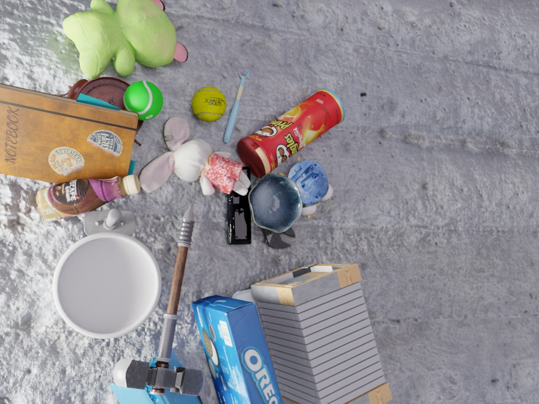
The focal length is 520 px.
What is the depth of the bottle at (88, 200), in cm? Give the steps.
Edges: (37, 206), (139, 183)
Actual span parallel to the image plane: about 17.7 cm
Apparent span = sqrt((139 - 37)^2 + (206 - 183)^2) = 105 px
Depth = focal length * actual span / apparent span = 520 * 17.7 / 105 = 87.7 cm
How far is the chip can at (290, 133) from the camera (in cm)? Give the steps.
Edges: (243, 163), (341, 101)
Actual span parallel to the image plane: about 22.7 cm
Apparent span = sqrt((341 - 243)^2 + (163 - 101)^2) = 116 px
Depth = focal length * actual span / apparent span = 520 * 22.7 / 116 = 101.8 cm
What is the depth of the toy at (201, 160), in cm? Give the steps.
Edges: (138, 178), (249, 179)
Actual span parallel to the image plane: about 20.2 cm
Apparent span = sqrt((249 - 138)^2 + (179 - 178)^2) = 111 px
Depth = focal length * actual span / apparent span = 520 * 20.2 / 111 = 94.6 cm
